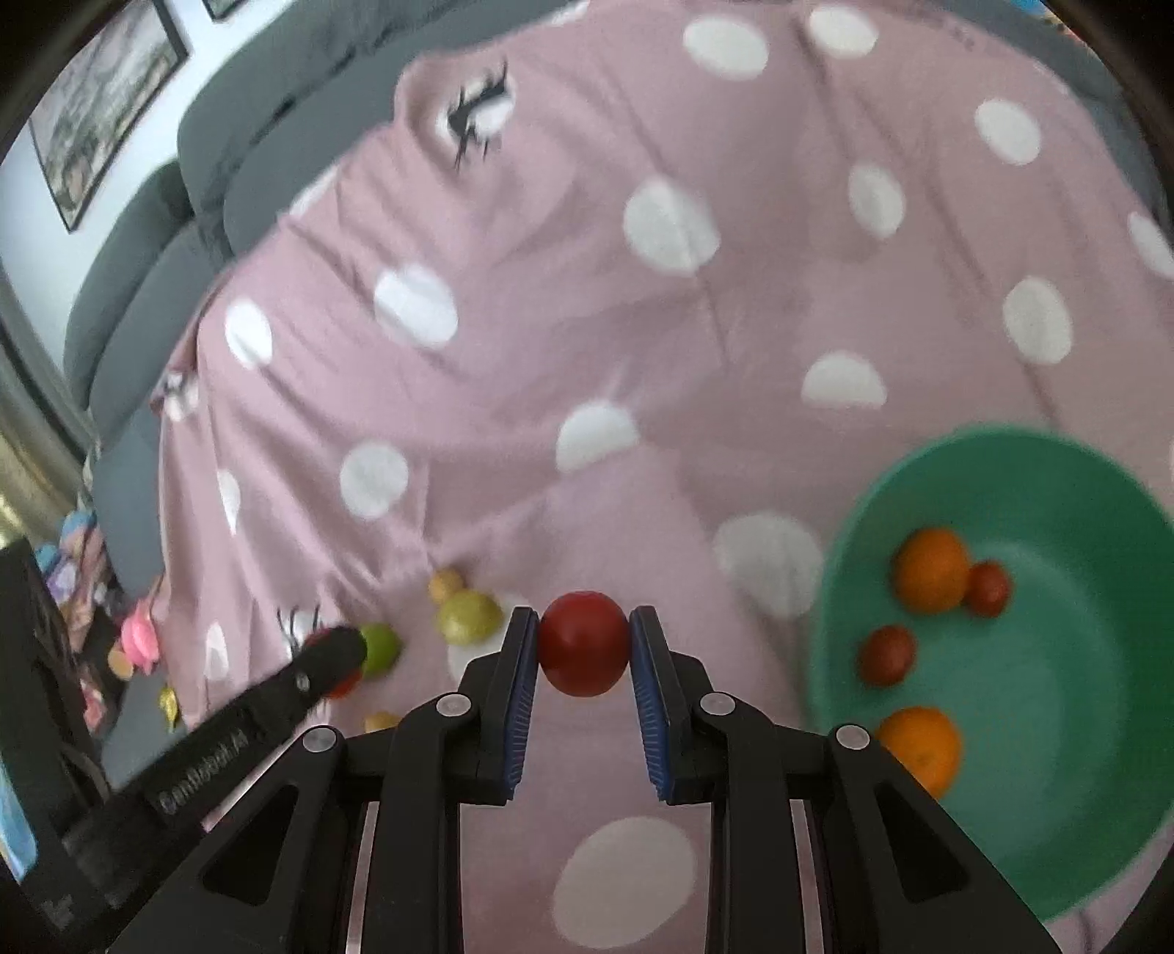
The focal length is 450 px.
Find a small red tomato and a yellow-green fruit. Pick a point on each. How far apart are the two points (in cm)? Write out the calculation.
Small red tomato: pixel (585, 643), depth ~ 10.8 cm
Yellow-green fruit: pixel (470, 617), depth ~ 28.0 cm
Gap in the image plane ~ 8.4 cm
Depth gap = 28.0 - 10.8 = 17.2 cm
Total distance = sqrt(gap in the image plane**2 + depth gap**2) = sqrt(8.4**2 + 17.2**2) = 19.1 cm
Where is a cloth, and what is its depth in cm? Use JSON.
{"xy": [723, 256], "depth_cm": 28.6}
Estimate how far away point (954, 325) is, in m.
0.250
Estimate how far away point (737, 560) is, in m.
0.217
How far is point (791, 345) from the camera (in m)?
0.319
